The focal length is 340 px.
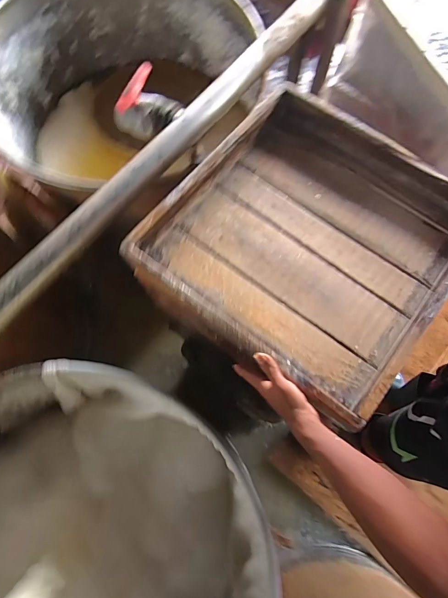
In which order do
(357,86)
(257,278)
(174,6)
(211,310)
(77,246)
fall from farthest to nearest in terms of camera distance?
(174,6)
(357,86)
(77,246)
(257,278)
(211,310)

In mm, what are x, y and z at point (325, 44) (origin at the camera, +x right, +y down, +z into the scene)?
(313, -771, 1085)

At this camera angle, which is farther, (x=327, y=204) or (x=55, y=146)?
(x=55, y=146)

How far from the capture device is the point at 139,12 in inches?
48.31

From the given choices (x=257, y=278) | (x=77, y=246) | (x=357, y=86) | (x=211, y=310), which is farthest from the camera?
(x=357, y=86)

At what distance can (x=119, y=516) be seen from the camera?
0.78 m

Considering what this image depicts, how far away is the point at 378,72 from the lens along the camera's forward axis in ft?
2.87

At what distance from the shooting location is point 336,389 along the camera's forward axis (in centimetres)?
57.1

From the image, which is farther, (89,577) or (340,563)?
(340,563)

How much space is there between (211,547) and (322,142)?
0.95 metres

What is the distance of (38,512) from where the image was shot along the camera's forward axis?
0.74 m

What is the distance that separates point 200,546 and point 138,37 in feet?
5.29

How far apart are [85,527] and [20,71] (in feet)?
4.48

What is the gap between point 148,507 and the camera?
0.80m

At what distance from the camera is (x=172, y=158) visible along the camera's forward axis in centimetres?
80.5

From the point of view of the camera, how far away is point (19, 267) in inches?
27.84

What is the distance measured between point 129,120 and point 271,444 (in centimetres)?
117.1

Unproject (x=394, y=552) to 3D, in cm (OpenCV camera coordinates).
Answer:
(18.9, 28.1, 34.6)

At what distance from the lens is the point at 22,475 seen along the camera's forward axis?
2.572 ft

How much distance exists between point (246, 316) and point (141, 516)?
1.842ft

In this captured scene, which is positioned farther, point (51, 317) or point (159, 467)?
point (51, 317)

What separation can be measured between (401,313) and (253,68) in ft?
2.26

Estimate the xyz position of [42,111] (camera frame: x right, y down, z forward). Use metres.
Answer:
(-0.638, -0.659, 1.312)
